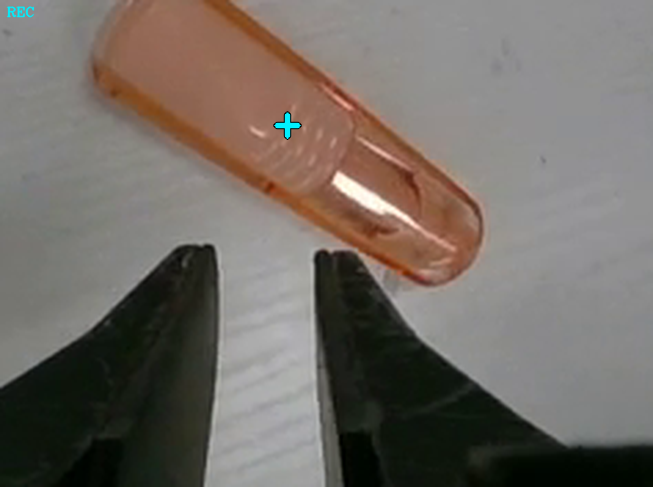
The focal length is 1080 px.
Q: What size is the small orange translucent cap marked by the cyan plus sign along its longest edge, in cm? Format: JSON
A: {"value_cm": 8.6}
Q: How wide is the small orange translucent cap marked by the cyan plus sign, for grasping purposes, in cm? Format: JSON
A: {"value_cm": 2.5}
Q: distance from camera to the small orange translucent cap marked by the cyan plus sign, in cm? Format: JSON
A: {"value_cm": 19.9}
